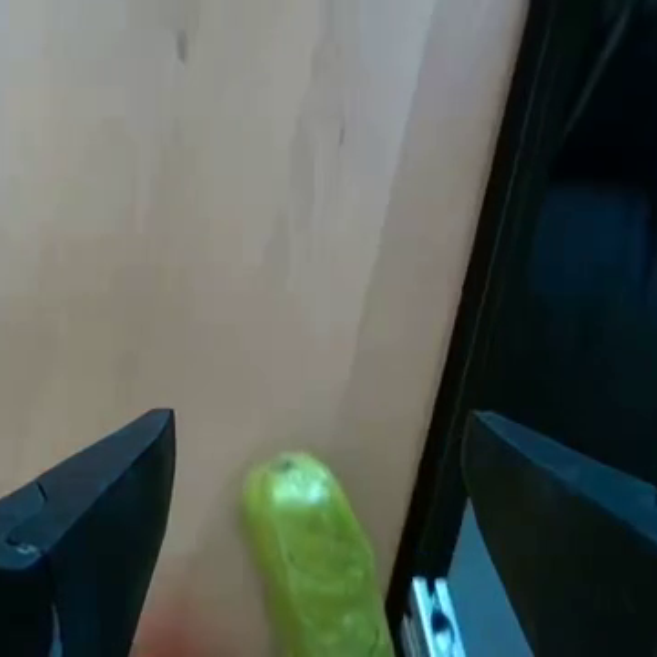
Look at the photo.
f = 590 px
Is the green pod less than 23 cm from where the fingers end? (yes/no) yes
